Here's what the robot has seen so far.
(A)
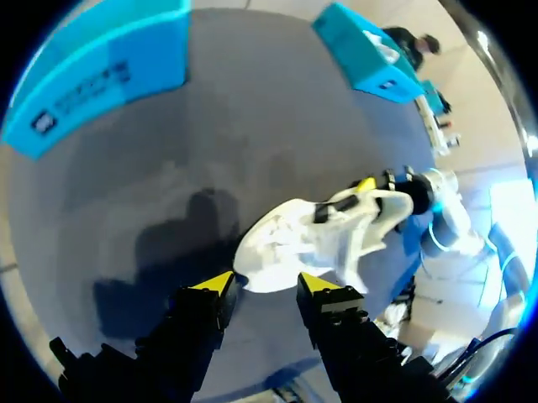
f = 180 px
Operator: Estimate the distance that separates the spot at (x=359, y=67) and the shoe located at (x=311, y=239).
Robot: 447 millimeters
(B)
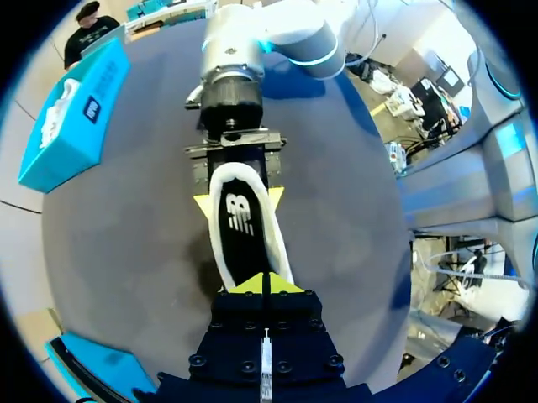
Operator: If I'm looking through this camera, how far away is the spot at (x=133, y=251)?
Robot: 230 millimeters
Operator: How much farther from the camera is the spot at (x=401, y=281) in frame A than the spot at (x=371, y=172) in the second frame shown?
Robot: 97 millimeters
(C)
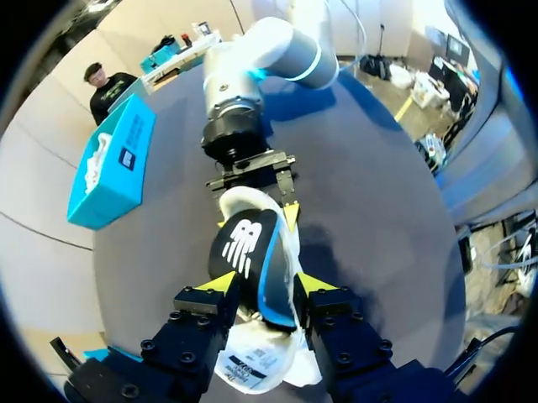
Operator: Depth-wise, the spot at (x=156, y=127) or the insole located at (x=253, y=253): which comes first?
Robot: The insole located at (x=253, y=253)
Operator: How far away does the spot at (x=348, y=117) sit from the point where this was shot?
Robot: 318 millimeters
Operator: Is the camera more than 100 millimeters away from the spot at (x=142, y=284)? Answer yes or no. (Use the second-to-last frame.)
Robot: Yes
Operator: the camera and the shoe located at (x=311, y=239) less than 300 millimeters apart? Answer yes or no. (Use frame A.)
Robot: Yes
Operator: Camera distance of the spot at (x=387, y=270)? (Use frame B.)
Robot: 287 millimeters
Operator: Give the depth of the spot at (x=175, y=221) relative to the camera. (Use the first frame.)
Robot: 216 millimeters
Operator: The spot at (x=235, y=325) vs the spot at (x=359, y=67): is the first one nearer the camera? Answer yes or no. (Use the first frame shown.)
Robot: Yes
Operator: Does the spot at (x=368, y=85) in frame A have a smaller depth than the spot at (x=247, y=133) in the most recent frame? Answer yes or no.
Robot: No
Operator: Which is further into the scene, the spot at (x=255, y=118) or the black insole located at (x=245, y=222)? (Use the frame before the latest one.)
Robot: The black insole located at (x=245, y=222)
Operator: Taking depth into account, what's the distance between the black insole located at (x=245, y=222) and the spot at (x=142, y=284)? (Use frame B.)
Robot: 212 millimeters
